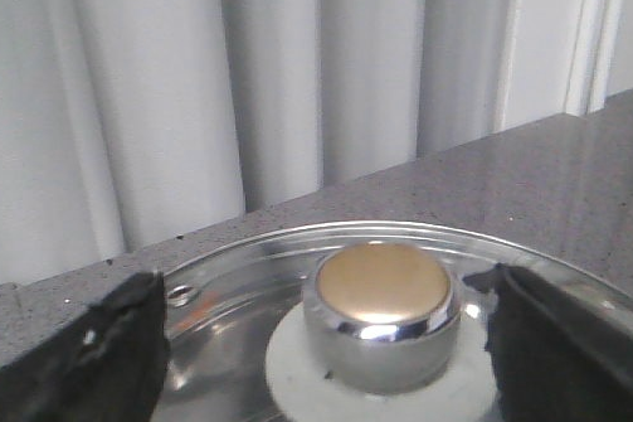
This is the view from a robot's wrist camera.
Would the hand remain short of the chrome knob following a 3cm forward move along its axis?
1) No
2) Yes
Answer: 2) Yes
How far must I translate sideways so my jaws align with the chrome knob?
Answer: right by 1.5cm
